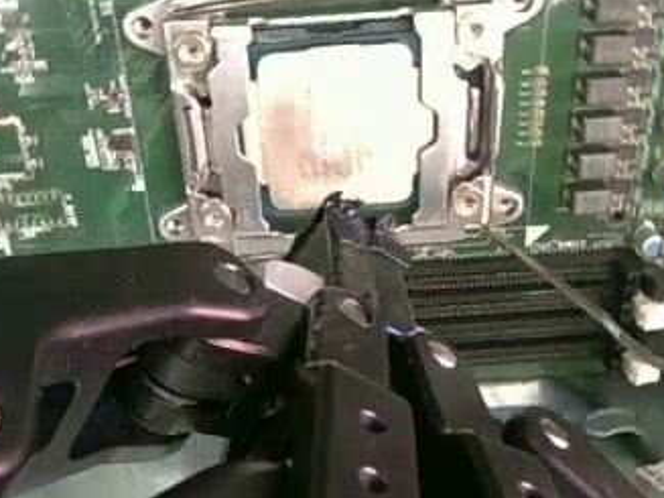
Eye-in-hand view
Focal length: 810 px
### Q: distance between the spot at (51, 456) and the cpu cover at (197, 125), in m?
I get 0.131 m.

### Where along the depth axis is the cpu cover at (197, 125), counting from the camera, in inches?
Looks like 8.2 in.

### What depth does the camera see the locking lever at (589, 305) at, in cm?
Close to 23.9 cm.

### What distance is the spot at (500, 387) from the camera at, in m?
About 0.261 m from the camera.

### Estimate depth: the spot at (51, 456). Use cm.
It's roughly 9.1 cm from the lens.

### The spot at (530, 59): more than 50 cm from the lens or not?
no

